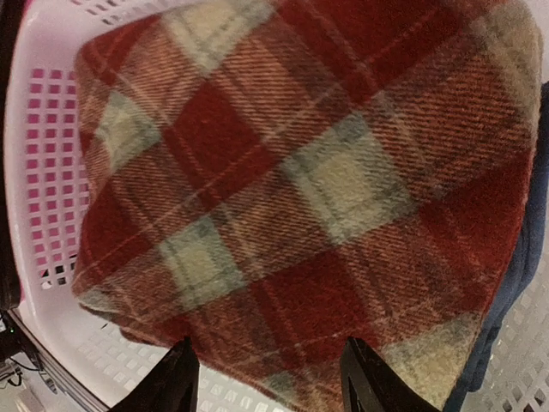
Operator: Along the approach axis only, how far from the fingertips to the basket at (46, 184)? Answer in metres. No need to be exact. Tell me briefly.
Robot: About 0.10 meters, forward only.
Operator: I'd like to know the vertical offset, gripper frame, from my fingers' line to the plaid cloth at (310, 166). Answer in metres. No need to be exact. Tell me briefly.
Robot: That's 0.05 meters up, gripper frame.
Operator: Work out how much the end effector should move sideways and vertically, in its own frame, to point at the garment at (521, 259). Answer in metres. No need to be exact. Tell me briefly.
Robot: It's 0.11 meters right and 0.02 meters up.
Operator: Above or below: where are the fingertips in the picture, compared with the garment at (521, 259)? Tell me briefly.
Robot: The fingertips appear below the garment at (521, 259) in the picture.
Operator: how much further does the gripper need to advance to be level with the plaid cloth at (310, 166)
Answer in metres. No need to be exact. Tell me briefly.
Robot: Approx. 0.05 meters.
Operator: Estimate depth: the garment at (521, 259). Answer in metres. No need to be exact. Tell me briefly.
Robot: Its depth is about 0.10 meters.
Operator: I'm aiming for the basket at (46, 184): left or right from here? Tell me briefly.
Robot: The answer is left.
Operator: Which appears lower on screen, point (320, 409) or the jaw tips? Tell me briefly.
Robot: Point (320, 409) is lower in the photo.
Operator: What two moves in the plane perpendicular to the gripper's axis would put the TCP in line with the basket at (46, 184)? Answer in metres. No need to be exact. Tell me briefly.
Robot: It's 0.16 meters left and 0.03 meters up.
